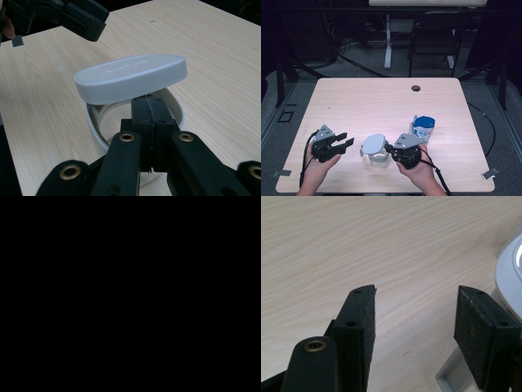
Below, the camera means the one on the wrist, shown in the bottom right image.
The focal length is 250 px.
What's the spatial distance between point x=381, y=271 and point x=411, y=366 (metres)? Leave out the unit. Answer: 0.115
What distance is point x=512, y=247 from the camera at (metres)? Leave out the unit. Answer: 0.142
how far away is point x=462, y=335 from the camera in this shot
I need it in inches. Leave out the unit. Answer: 4.1
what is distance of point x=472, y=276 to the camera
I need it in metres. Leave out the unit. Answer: 0.295
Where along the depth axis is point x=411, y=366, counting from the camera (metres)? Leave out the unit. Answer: 0.216
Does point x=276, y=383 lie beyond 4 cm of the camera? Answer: Yes.
